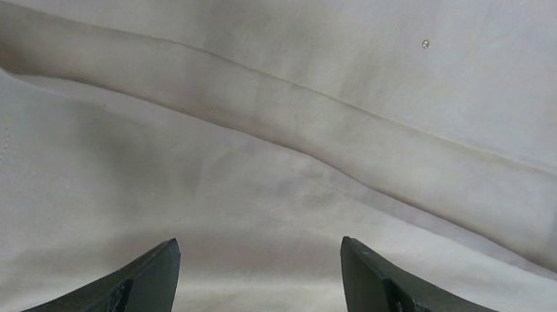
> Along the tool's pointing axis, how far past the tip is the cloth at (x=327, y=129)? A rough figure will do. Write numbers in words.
six centimetres
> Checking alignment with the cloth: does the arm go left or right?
right
